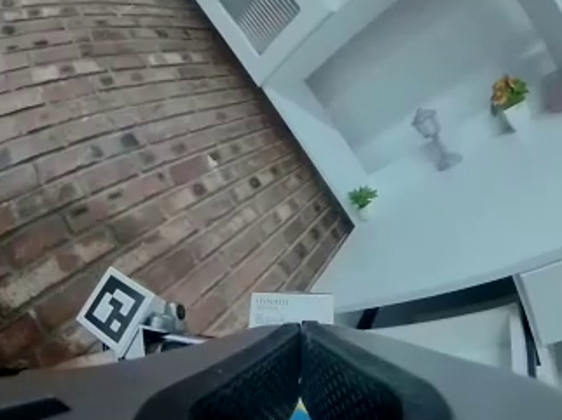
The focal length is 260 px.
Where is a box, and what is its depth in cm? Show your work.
Position in the image: (288, 309)
Edge pixels: (250, 310), (334, 310)
Size in pixels = 334 - 250 = 84 px
Real size ≈ 8.6 cm
Distance from the camera = focal length · real size / size in pixels = 260 · 8.6 / 84 = 26.6 cm
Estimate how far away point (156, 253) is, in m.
0.481
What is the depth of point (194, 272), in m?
0.520
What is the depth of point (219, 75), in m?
0.826
